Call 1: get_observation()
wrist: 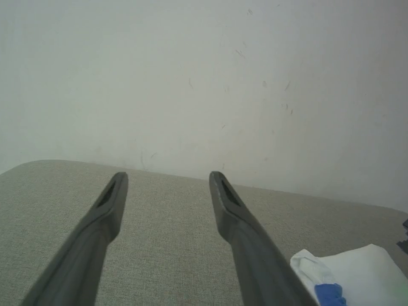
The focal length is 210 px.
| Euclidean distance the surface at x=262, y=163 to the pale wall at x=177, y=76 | 14.6 in |
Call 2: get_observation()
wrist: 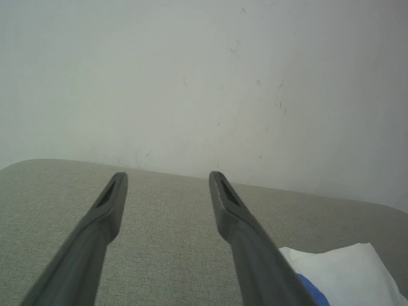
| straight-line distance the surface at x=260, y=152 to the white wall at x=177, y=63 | 14.3 in |
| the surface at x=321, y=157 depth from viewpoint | 27.6 in |
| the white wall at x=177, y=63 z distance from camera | 21.6 in |
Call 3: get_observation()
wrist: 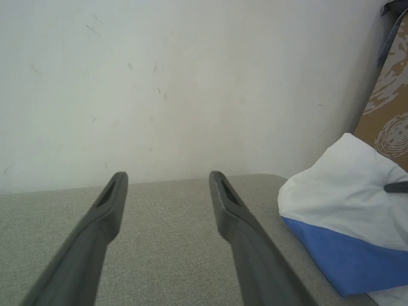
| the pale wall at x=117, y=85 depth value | 18.7 in |
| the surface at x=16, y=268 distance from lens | 8.1 in |
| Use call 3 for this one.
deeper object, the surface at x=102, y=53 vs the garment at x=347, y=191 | the surface at x=102, y=53 |
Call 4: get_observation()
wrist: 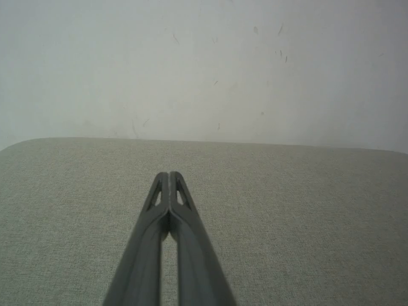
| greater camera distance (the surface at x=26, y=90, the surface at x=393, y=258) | the surface at x=26, y=90 |
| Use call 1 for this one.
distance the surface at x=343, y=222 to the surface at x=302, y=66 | 15.3 in |
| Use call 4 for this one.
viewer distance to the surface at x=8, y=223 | 9.0 in |
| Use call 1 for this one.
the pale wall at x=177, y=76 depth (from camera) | 22.1 in |
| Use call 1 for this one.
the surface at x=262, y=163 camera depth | 26.9 in |
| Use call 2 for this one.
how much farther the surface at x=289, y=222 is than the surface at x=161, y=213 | 2.2 in |
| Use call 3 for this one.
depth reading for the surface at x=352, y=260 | 11.8 in |
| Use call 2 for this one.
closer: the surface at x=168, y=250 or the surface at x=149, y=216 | the surface at x=168, y=250 |
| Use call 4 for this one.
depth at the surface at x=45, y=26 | 17.7 in |
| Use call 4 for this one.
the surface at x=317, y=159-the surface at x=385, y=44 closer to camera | the surface at x=317, y=159 |
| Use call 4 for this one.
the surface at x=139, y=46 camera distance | 20.0 in |
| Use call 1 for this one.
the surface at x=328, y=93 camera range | 24.0 in |
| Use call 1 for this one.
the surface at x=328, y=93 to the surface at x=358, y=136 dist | 6.8 in |
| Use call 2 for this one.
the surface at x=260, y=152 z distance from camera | 26.6 in |
